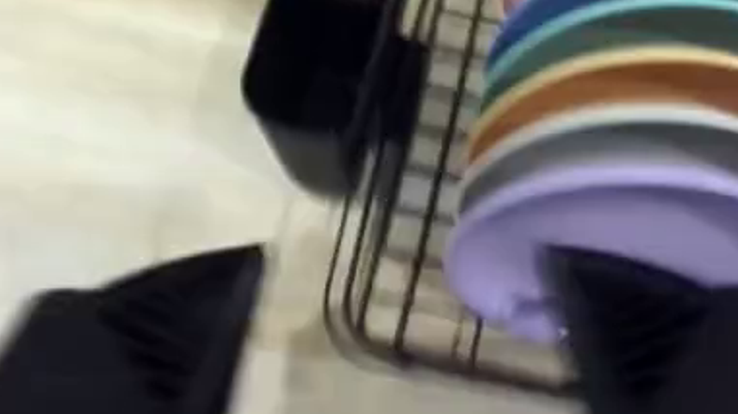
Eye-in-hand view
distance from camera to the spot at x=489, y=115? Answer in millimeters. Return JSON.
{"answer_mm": 325}
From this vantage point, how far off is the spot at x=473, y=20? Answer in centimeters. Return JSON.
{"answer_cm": 45.3}
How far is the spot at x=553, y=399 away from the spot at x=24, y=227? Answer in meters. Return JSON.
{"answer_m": 0.316}
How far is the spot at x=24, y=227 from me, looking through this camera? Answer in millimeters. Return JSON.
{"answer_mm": 412}
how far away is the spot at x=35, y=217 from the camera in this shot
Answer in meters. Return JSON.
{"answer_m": 0.414}
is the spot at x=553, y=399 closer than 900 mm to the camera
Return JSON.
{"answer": true}
